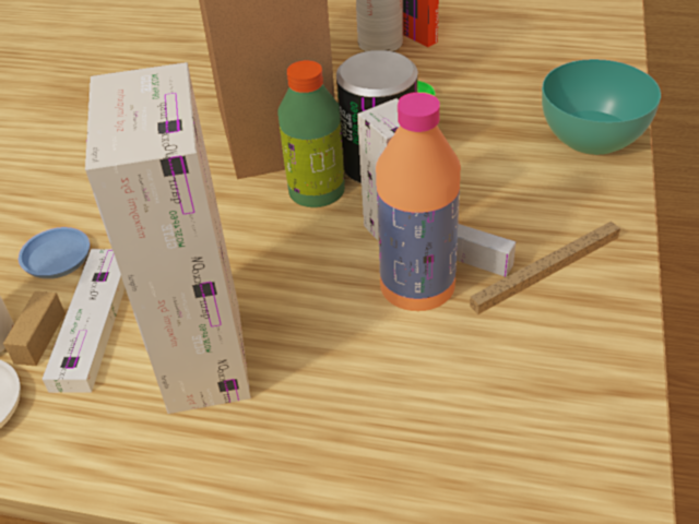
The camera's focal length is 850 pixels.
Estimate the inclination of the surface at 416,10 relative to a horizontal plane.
~90 degrees
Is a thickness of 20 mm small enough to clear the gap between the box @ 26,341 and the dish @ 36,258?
yep
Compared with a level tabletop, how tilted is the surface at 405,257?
~90 degrees
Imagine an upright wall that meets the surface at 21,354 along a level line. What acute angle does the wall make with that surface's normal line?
~90 degrees
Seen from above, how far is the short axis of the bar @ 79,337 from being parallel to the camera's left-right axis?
~5 degrees
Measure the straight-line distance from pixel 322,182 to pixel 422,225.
~174 mm
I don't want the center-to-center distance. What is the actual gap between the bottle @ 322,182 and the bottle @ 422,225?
~101 mm
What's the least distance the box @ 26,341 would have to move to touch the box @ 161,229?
~86 mm
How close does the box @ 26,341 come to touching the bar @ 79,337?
~10 mm
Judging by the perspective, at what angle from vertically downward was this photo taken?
~46 degrees
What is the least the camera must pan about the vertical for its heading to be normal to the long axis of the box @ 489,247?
~29 degrees
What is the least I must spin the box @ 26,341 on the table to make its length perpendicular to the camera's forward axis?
~80 degrees
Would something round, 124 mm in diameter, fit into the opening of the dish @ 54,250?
nope
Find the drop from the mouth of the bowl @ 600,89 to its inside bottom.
~49 mm
